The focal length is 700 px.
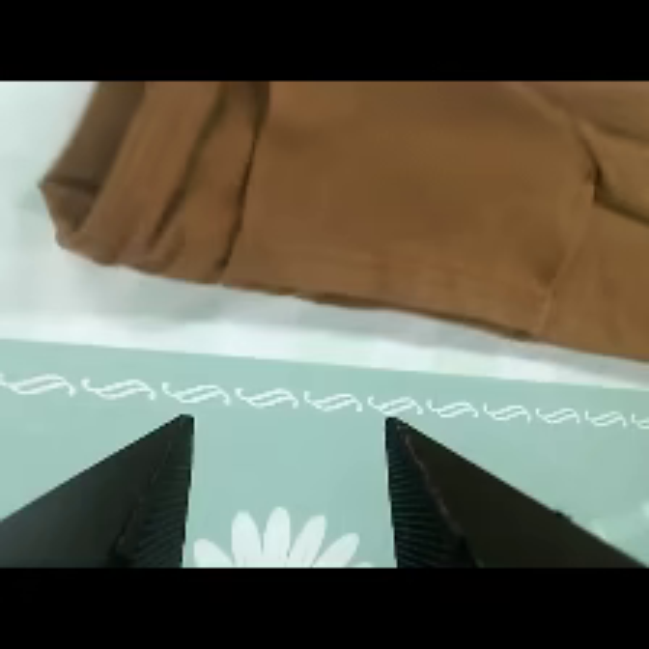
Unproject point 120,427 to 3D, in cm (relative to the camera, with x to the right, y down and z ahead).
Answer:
(-8.2, 4.1, 31.2)

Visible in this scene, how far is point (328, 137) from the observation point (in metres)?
0.34

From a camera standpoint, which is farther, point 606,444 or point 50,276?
point 606,444

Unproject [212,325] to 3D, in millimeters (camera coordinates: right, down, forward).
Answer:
(-42, -5, 325)

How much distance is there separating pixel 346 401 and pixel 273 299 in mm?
63

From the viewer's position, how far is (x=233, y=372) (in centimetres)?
32.9

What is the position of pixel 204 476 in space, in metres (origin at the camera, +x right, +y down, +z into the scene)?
(-0.046, 0.066, 0.325)

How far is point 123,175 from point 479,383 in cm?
21.0

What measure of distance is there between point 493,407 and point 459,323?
51 mm

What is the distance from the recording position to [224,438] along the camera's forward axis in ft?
1.07

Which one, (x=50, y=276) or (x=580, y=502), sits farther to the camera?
(x=580, y=502)

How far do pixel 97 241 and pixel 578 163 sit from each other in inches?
10.42

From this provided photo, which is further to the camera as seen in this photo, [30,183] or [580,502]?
[580,502]

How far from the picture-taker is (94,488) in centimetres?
8.6

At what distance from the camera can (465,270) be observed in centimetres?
36.7

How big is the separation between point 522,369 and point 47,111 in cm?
27.1

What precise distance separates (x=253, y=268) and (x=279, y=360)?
0.05m

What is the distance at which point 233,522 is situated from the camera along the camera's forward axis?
1.081 ft

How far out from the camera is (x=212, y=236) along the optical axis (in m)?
0.32

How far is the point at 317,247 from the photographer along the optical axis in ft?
1.11

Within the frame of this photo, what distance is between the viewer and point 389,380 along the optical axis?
0.36 m
